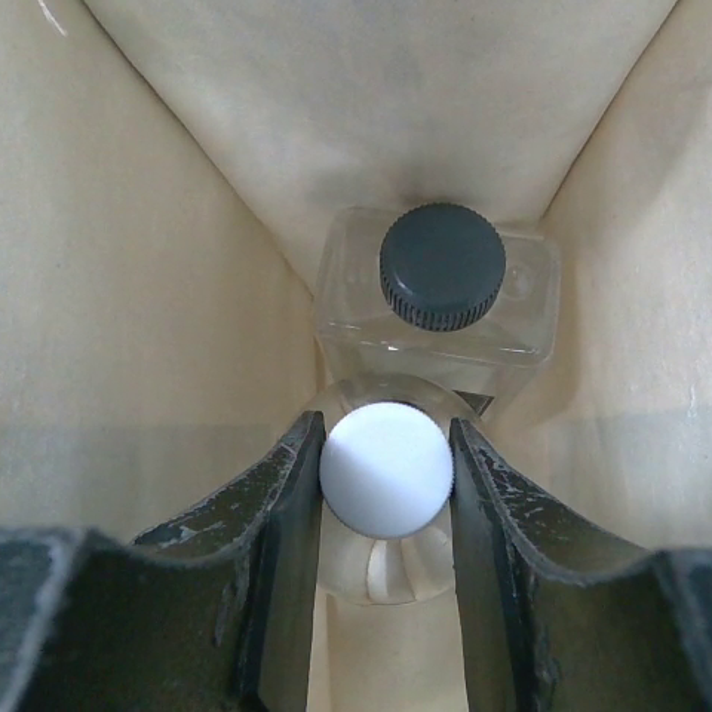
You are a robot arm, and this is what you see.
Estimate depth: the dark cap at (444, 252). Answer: Depth: 15.7 cm.
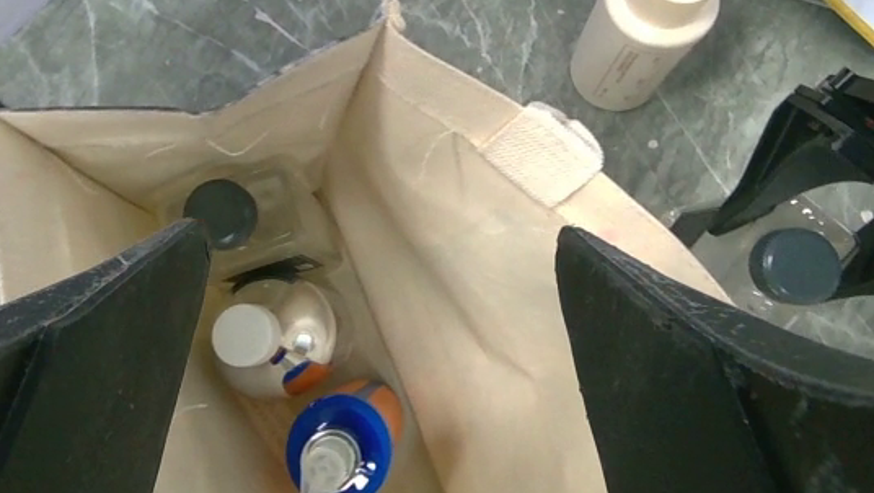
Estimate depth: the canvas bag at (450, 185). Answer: Depth: 28.3 cm.
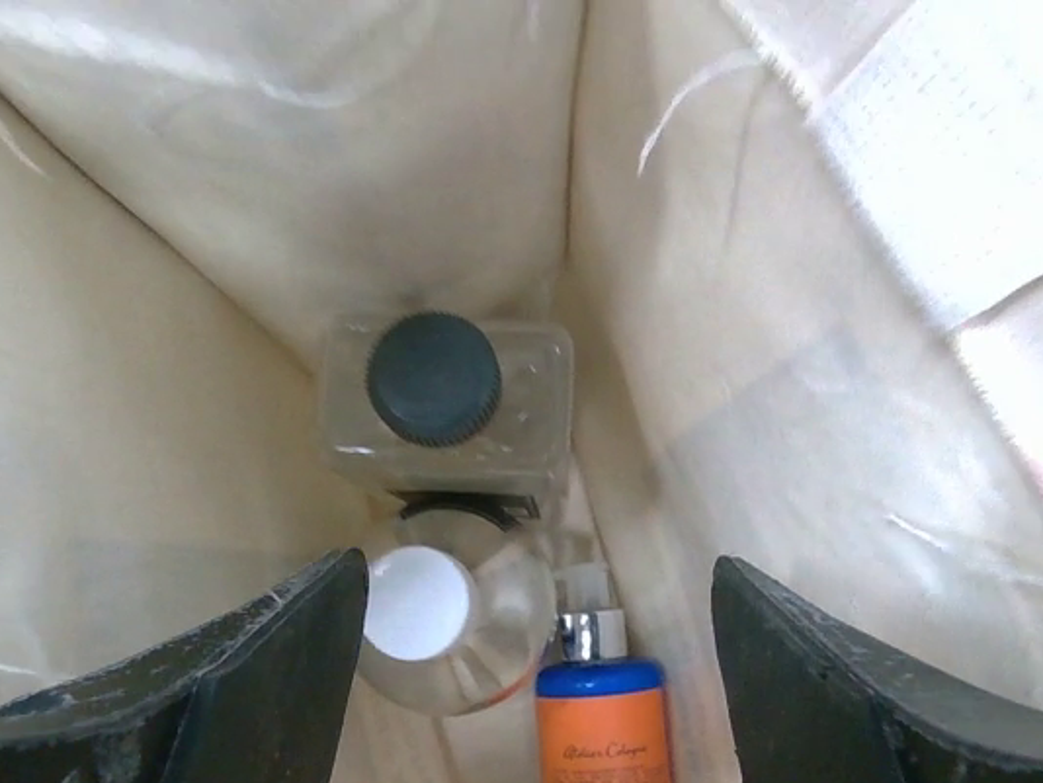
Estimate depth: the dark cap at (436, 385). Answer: Depth: 20.3 cm.
